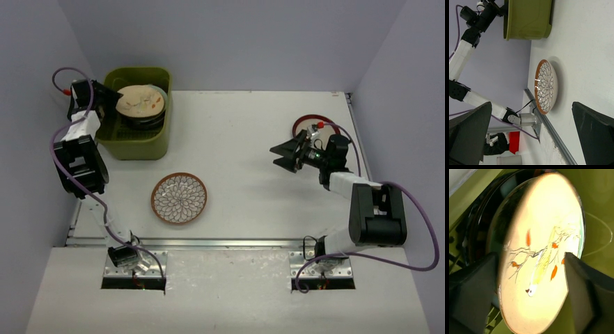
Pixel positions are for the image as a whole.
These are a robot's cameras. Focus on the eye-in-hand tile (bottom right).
What's the approach distance from the fingertips to the olive-green rectangular plastic bin at (602, 195), in cm?
Answer:
14.1
How far to the left or right of where the gripper is pointing is the olive-green rectangular plastic bin at (602, 195), in cm?
Answer:
10.9 right
